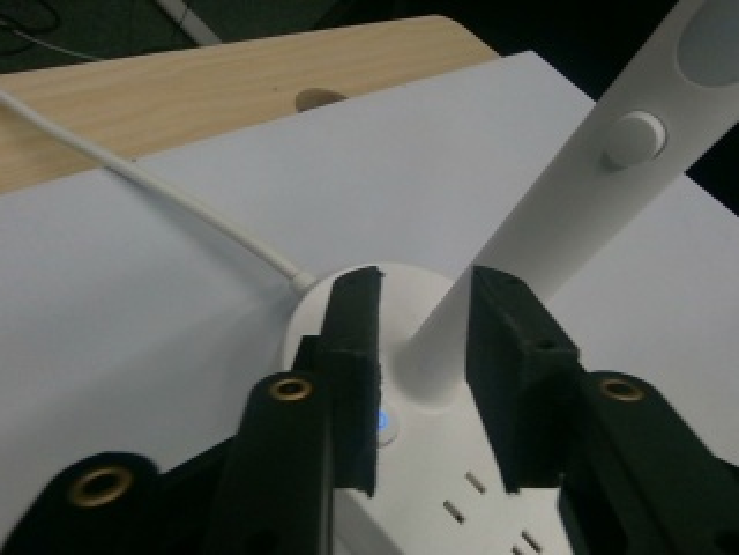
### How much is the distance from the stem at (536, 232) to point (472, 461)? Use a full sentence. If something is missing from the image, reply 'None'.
The estimated distance from point (472, 461) to the stem at (536, 232) is 87 mm.

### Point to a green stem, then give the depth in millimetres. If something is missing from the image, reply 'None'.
None

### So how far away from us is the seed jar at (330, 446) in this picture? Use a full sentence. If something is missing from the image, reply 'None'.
None

